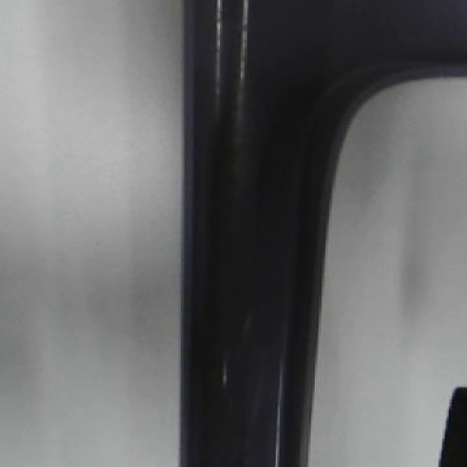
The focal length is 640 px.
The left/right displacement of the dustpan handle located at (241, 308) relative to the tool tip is 0.009 m to the right.
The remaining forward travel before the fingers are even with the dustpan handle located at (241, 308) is 0.042 m.
